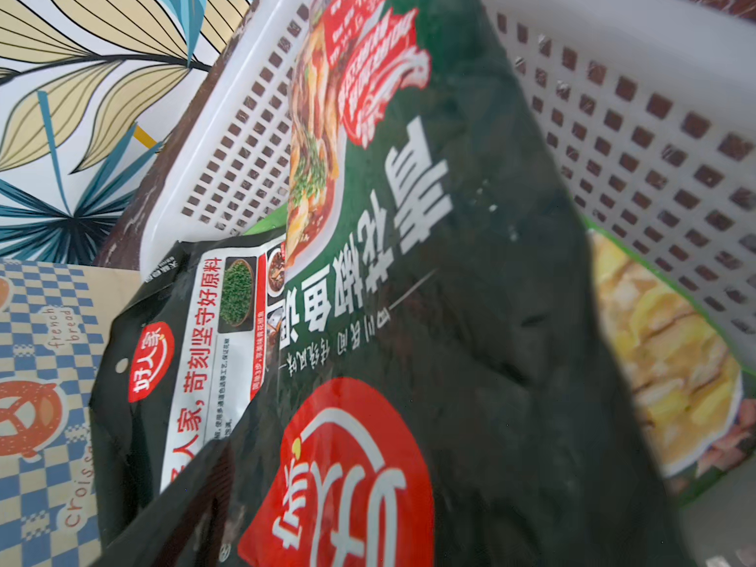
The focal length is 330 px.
Q: gap between jaw tips and the red logo at (155, 347)? [inches]
A: About 6.6 in.
